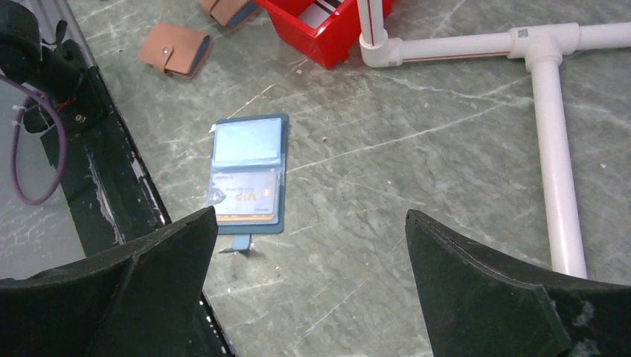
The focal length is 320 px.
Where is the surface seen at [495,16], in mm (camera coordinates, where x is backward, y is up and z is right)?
(-410, 206, 224)

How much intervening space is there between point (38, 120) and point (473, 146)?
2.162 ft

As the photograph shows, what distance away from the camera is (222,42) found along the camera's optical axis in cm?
49.9

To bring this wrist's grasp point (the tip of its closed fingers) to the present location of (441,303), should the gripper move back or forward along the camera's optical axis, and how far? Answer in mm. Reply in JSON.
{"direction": "back", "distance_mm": 45}

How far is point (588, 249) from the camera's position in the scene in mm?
311

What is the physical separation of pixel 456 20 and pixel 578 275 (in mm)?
328

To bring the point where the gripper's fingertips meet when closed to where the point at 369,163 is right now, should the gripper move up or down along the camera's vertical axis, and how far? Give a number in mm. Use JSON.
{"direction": "up", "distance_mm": 34}

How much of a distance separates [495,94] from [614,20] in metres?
0.161

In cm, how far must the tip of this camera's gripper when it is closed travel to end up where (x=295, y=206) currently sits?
24.3

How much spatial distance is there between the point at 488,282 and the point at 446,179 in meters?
0.304

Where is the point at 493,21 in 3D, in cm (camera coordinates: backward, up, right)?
(-40.9, 19.9, 22.0)

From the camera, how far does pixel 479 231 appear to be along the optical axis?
1.106 feet

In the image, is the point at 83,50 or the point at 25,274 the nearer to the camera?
the point at 25,274

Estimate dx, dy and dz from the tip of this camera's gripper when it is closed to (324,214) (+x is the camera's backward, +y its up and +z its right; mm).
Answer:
(-230, -25, 10)

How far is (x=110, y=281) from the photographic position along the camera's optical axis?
0.076 meters

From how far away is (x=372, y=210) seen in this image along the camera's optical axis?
36.8cm

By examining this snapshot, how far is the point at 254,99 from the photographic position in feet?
1.483

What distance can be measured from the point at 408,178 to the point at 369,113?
3.86 inches

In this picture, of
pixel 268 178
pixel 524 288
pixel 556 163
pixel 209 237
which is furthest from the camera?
pixel 268 178

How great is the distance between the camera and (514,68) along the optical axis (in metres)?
0.383

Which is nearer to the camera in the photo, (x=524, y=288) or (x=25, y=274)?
(x=524, y=288)

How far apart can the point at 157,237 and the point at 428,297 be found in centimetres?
9.6

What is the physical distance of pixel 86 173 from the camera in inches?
18.51

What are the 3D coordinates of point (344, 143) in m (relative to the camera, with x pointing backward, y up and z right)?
(-0.401, 0.041, 0.028)

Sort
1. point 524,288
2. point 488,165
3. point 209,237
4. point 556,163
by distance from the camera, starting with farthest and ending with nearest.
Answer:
point 488,165 > point 556,163 > point 209,237 > point 524,288

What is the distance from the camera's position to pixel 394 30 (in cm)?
43.7

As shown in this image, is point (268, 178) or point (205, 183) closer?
point (268, 178)
